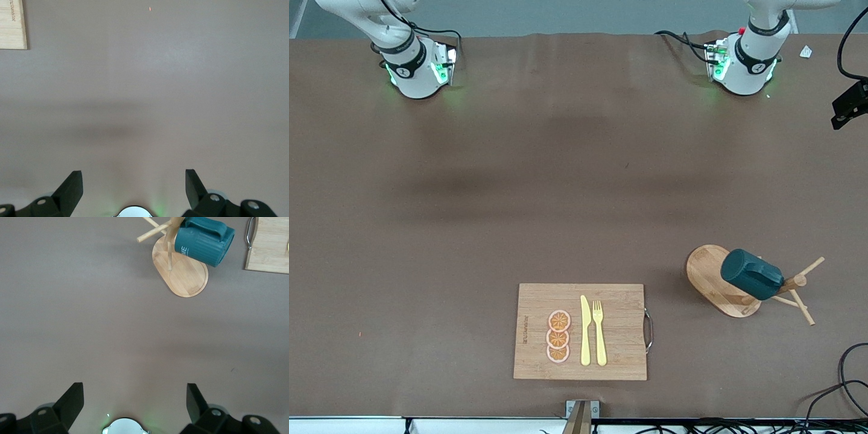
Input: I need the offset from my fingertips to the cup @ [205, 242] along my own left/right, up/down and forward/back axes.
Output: right: 12.4 cm / up: 21.0 cm / forward: 19.0 cm
